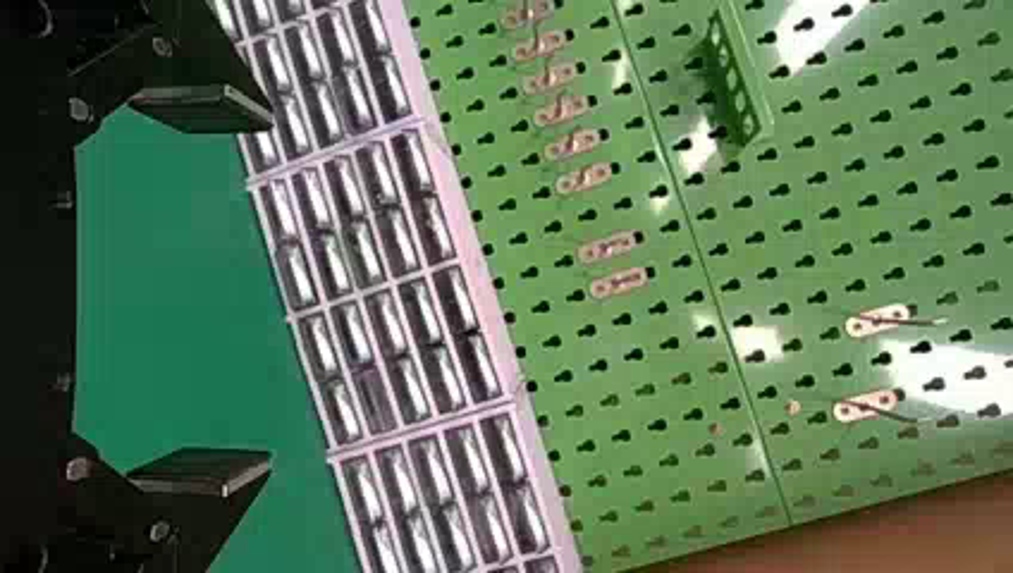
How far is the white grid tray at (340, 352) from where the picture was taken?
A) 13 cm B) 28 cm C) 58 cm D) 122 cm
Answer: C
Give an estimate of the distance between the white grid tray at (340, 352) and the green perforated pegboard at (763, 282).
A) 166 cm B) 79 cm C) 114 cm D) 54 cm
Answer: D
